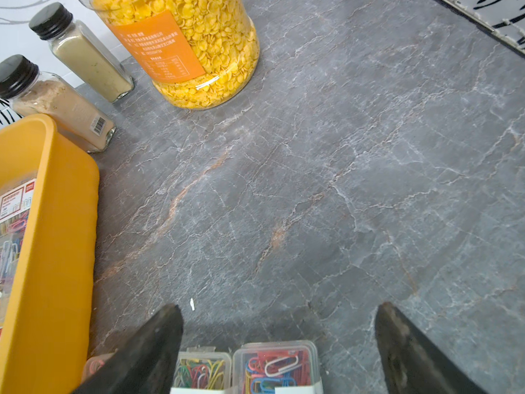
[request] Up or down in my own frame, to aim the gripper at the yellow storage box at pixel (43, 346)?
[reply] down
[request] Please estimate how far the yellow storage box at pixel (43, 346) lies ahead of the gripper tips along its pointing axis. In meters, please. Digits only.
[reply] 0.033
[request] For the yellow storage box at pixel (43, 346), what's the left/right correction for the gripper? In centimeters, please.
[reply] left by 15.6
